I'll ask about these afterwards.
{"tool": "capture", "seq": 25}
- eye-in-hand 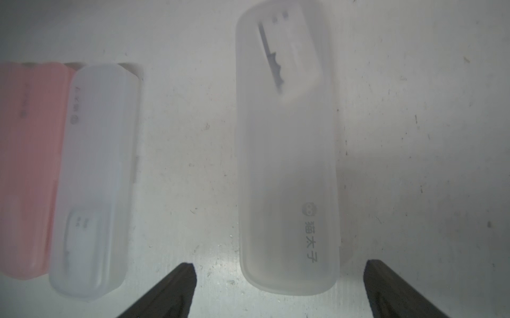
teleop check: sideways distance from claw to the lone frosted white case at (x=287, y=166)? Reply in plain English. Looks like 0.6 inches right.
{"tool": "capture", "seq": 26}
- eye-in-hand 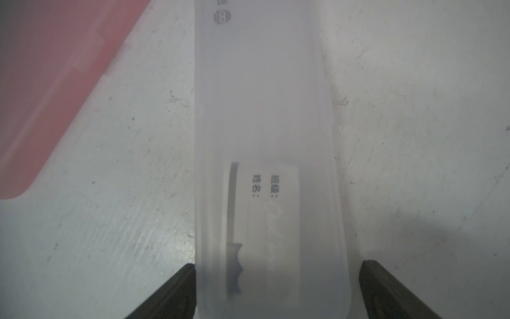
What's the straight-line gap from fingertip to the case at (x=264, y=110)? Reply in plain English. Looks like 3.3 inches.
